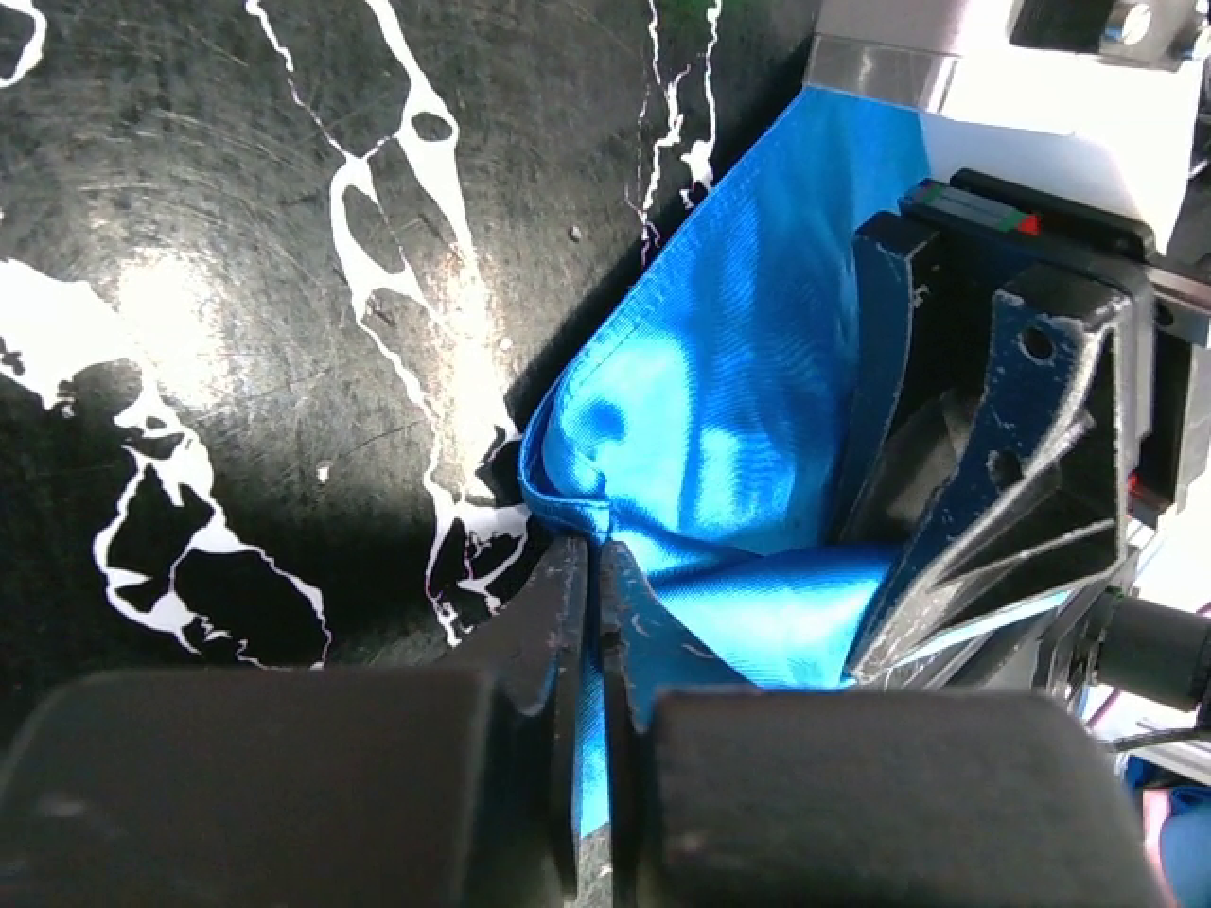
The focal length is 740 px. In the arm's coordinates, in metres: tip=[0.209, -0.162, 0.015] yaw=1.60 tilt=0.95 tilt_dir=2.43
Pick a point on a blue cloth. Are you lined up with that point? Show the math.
Blue cloth: pixel (687, 439)
Spot straight below the gripper: (598, 556)
Gap right in the picture ~ 0.033 m
Gap up in the picture ~ 0.019 m
Picture right, in the arm's axes = (cos(yaw), sin(yaw)) = (cos(1.60), sin(1.60)) = (-0.029, 1.000)
Picture up, in the arm's axes = (-sin(yaw), cos(yaw)) = (-1.000, -0.029)
Move = gap right * picture right + gap up * picture up = 0.033 * (-0.029, 1.000) + 0.019 * (-1.000, -0.029) = (-0.020, 0.032) m
Target = tip + move = (0.209, -0.162) + (-0.020, 0.032) = (0.189, -0.130) m
Length of the move = sqrt((-0.020)**2 + 0.032**2) = 0.038 m
Lined up (within 0.02 m)? 0.038 >= 0.02, so no
